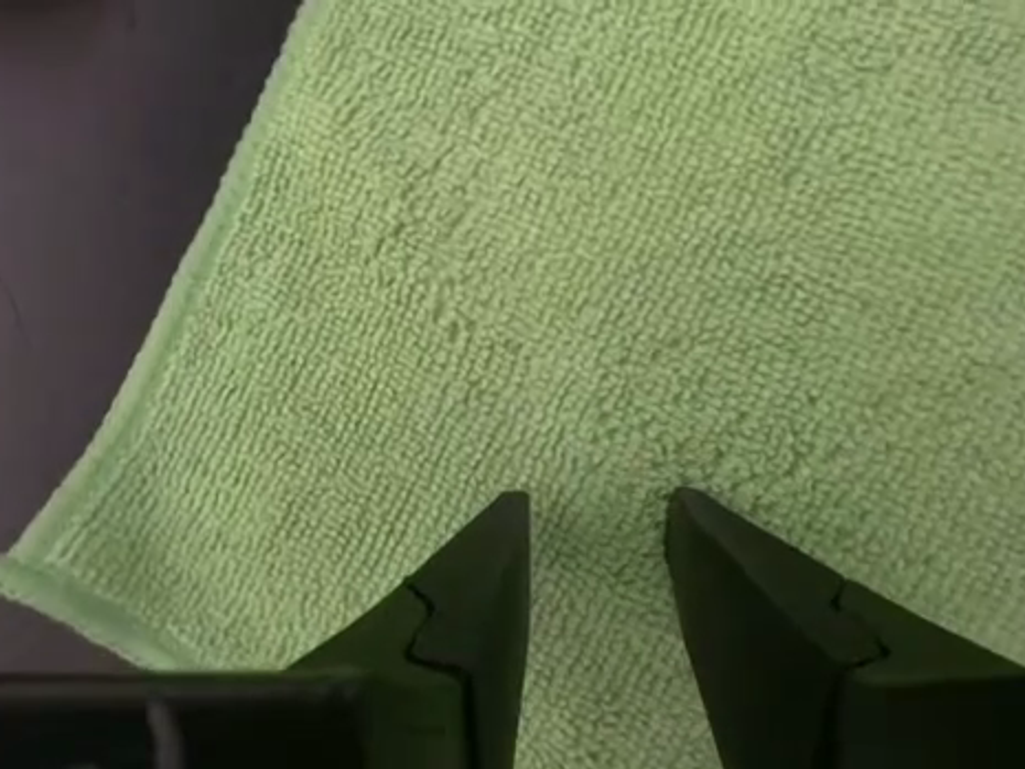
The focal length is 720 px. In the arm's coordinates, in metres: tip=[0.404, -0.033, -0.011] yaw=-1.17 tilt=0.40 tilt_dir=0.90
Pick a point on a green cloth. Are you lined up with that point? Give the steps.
Green cloth: at (785, 254)
Spot straight below the gripper: (605, 527)
Offset right in the image ~ 0.027 m
Offset up in the image ~ 0.041 m
Image right, in the arm's axes = (cos(yaw), sin(yaw)) = (cos(-1.17), sin(-1.17)) = (0.390, -0.921)
Image up, in the arm's axes = (-sin(yaw), cos(yaw)) = (0.921, 0.390)
Move = offset right * image right + offset up * image up = 0.027 * (0.390, -0.921) + 0.041 * (0.921, 0.390) = (0.048, -0.009) m
Goal = tip + move = (0.404, -0.033) + (0.048, -0.009) = (0.452, -0.042) m
Distance to move = sqrt(0.048**2 + (-0.009)**2) = 0.049 m
Lined up (within 0.02 m)? 0.049 >= 0.02, so no
